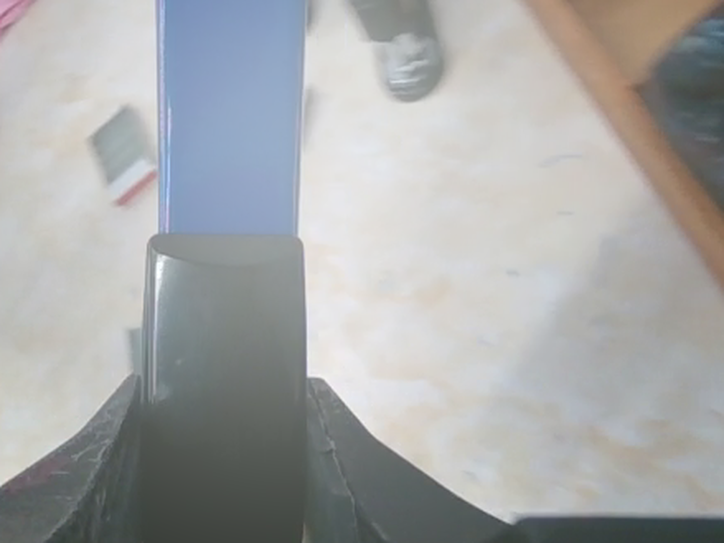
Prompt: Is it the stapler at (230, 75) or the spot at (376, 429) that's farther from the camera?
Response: the spot at (376, 429)

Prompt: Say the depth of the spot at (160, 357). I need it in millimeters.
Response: 109 millimeters

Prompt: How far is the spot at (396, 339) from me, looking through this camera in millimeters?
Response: 356 millimeters

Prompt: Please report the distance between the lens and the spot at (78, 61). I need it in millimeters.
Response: 545 millimeters

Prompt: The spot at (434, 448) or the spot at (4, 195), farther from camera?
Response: the spot at (4, 195)

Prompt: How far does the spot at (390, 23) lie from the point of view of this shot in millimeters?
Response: 354 millimeters

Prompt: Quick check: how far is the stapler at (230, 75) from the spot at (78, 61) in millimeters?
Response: 498 millimeters

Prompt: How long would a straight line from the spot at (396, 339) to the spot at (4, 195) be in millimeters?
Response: 360 millimeters

